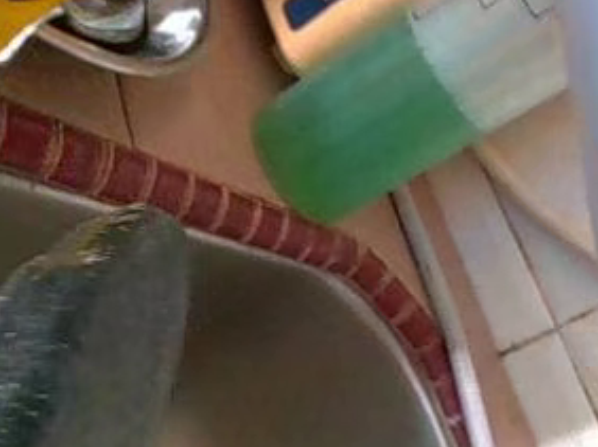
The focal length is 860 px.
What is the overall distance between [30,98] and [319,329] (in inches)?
7.39

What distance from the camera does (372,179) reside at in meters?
0.346

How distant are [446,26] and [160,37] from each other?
10.7 cm

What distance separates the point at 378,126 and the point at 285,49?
0.066 meters

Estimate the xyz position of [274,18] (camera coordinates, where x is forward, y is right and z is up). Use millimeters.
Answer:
(376, -10, 92)

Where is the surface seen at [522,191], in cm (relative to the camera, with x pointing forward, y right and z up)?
(47.8, 12.8, 1.9)

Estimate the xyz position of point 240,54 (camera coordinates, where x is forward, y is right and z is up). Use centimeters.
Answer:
(37.4, -2.5, 7.5)

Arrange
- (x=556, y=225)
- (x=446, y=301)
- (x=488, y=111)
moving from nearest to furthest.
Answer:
(x=488, y=111), (x=446, y=301), (x=556, y=225)

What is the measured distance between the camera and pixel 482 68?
0.311 meters

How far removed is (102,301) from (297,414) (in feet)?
1.131

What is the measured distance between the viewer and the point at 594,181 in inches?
2.91

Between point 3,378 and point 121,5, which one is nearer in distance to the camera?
point 3,378

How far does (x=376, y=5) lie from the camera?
0.347 meters

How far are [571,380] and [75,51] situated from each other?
0.329 m

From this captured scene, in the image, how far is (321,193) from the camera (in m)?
0.350

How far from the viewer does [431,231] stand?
482 millimetres

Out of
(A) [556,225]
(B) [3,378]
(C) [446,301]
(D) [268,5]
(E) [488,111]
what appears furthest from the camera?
(A) [556,225]

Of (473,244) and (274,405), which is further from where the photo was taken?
(473,244)

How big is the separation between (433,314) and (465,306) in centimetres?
5.5

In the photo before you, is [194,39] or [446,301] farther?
[446,301]

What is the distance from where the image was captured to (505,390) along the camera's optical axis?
455 mm

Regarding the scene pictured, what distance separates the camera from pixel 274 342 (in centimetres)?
39.6

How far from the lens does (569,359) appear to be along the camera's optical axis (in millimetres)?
453
